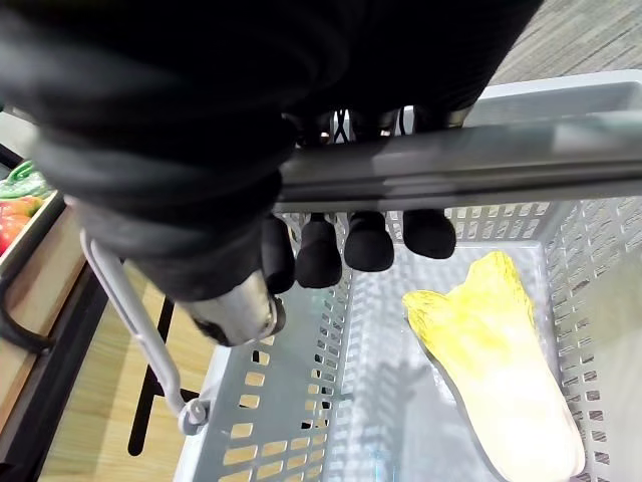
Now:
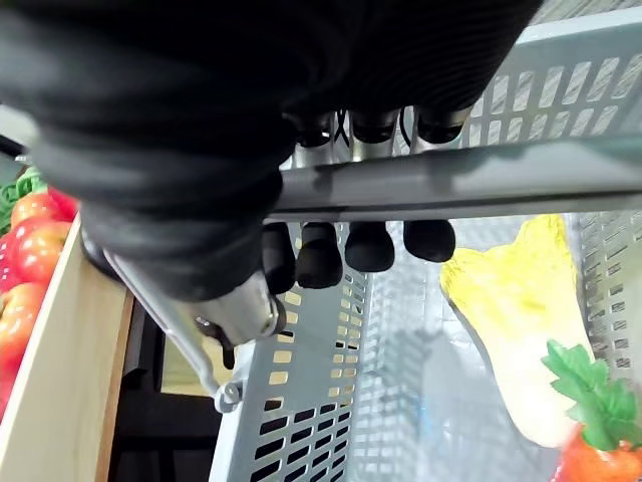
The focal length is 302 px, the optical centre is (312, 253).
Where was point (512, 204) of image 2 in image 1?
on the gripper
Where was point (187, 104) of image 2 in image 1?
on the gripper
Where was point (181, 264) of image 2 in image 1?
on the gripper
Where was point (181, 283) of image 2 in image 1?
on the gripper
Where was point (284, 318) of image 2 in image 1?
on the gripper
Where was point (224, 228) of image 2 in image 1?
on the gripper
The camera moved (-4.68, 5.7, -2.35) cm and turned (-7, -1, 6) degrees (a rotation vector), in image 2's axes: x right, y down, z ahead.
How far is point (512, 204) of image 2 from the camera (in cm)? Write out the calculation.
In image 1: it moves with the camera, so can't triangulate
Depth by eye ≈ 8.5 cm
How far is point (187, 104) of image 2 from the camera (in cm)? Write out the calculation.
In image 1: it moves with the camera, so can't triangulate
Depth by eye ≈ 4.3 cm
